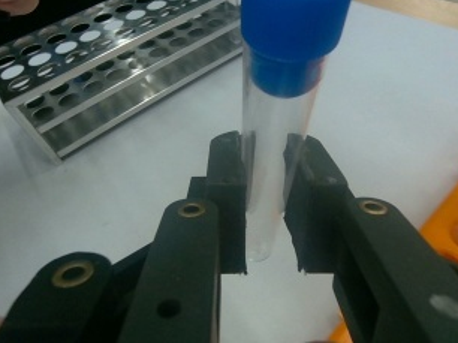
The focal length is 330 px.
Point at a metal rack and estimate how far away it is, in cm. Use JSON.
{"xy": [57, 78], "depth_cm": 25.2}
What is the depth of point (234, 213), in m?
0.074
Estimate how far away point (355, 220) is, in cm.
6.9
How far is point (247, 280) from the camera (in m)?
0.201
